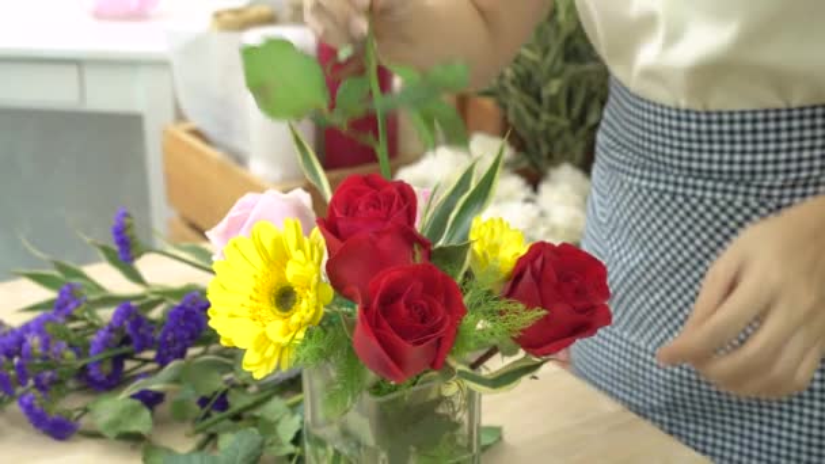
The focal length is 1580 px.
Operator: Quick sanity check: the pink rose at 262,212 more than 200 centimeters out from the camera? Yes or no?
Robot: No.
Operator: Quick sanity check: the stem in hand at 375,95 more than 50 centimeters out from the camera? Yes or no?
Robot: Yes.
Operator: Quick sanity check: the yellow gerbera daisy at 269,293 more than 220 centimeters out from the camera? Yes or no?
Robot: No.
Operator: Quick sanity check: the rose petal at 373,258 more than 170 centimeters out from the camera? Yes or no?
Robot: No.
Operator: Quick sanity check: the red rose at 409,320 more than 60 centimeters out from the camera? Yes or no?
Robot: Yes.
Operator: Quick sanity check: the surface at 265,65 more than 47 centimeters out from the camera? Yes or no?
Robot: Yes.
Operator: In this photo, does the surface at 219,364 lie less than 50 centimeters from the point the shot was taken from? Yes or no?
Robot: No.
Operator: What's the depth to the surface at 687,101?
Robot: 126.5 centimeters.
